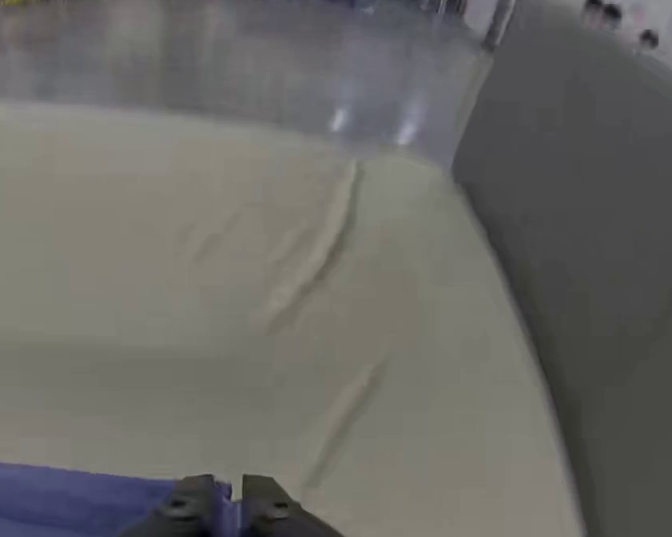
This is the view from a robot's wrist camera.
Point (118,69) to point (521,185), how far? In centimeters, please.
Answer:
approx 250.6 cm
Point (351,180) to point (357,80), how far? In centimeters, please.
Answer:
approx 247.1 cm
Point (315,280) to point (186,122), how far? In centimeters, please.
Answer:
approx 56.2 cm
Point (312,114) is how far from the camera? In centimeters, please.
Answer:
It's 250.5 cm away.
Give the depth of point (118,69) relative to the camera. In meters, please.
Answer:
Roughly 2.398 m from the viewpoint.
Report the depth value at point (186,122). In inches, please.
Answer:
40.1 in from the camera.
